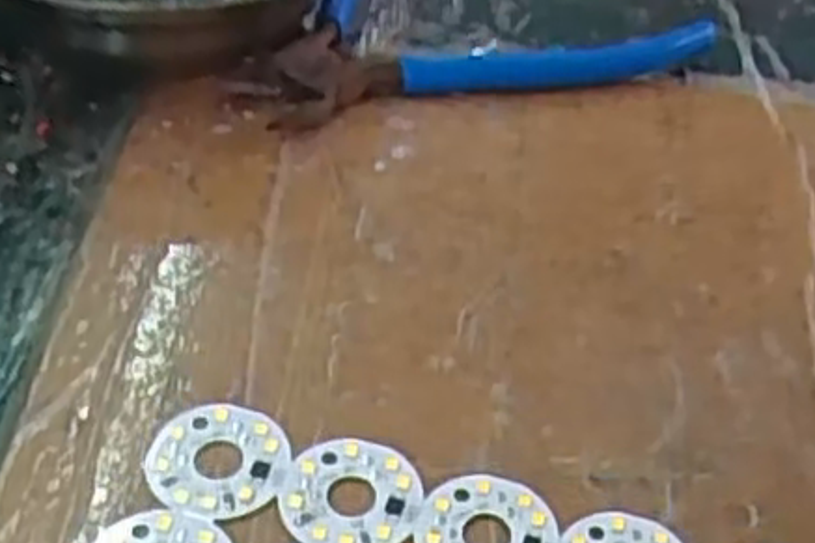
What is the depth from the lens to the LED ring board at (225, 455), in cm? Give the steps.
Edge pixels: (143, 462), (290, 462)
Real size parallel to the image plane: about 3.2 cm
Size in the image = 290 - 143 = 147 px
Focal length: about 1220 px
Depth = focal length * real size / size in the image = 1220 * 3.2 / 147 = 26.6 cm
